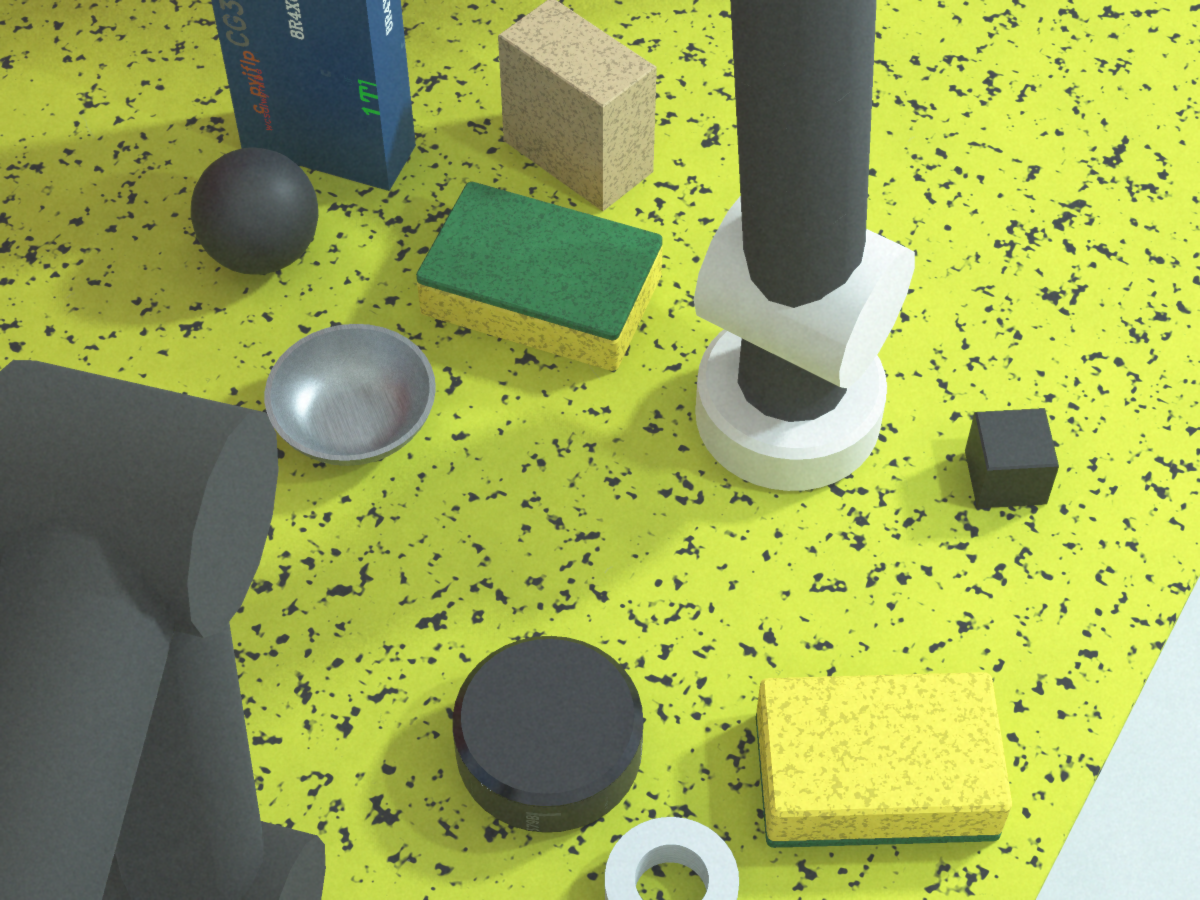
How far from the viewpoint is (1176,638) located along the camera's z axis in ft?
5.576

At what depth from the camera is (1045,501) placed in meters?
1.013

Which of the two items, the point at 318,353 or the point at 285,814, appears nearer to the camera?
the point at 285,814

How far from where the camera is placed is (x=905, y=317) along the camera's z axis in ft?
3.561

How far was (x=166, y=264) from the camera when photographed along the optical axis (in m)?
1.107

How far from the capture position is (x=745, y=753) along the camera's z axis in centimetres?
93.8

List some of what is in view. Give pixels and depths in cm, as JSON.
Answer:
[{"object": "can", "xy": [548, 733], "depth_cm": 90.5}]

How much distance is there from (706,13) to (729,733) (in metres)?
0.477

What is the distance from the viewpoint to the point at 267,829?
690 mm

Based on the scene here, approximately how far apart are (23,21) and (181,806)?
73.4 centimetres

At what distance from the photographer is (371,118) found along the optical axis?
3.584 feet

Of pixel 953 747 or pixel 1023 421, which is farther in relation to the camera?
pixel 1023 421

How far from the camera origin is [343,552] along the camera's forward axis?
3.283ft

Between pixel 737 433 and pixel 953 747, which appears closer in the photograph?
pixel 953 747

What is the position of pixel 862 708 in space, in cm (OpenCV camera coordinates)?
(11.7, 11.5, 91.3)

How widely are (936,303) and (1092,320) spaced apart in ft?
0.269

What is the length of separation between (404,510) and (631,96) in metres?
0.251

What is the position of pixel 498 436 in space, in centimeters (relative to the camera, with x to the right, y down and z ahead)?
(-5.1, -0.7, 104.1)
